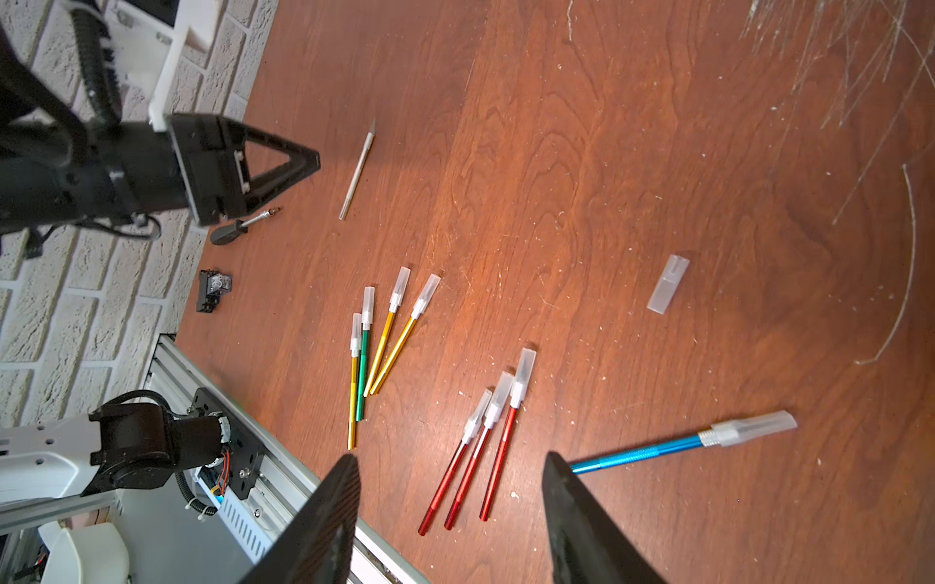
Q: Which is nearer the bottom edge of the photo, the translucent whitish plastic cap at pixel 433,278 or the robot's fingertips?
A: the robot's fingertips
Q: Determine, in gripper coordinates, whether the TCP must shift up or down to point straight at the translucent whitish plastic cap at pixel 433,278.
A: down
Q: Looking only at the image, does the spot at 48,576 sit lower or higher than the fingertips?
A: lower
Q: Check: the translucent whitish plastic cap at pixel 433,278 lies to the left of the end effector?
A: yes
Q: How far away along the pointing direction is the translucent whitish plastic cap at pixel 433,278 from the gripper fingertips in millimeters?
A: around 244 mm
